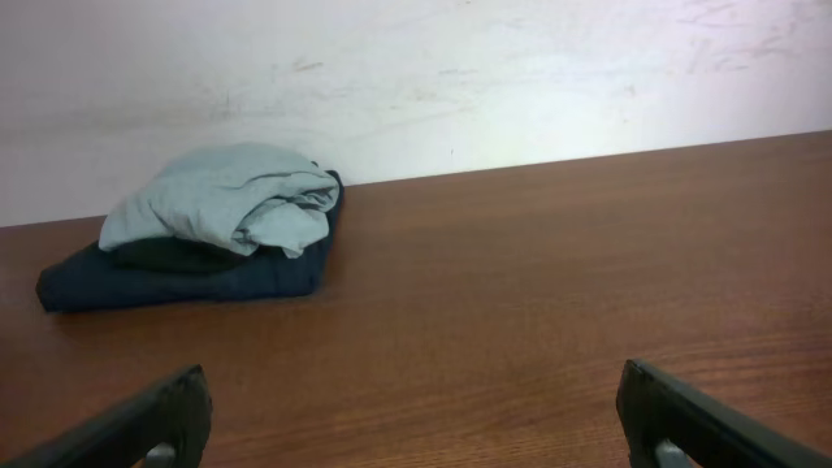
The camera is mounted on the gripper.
Does the light garment at pixel (241, 196) lie closer than 730 mm to the tips of the claw? True or false? -> True.
Left or right: where is the fabric at pixel (82, 285) relative to the jaws? -> Left.
Estimate how much forward motion is left before the fingertips draw level with the fabric at pixel (82, 285). Report lengths in millimetres. -> 254 mm.
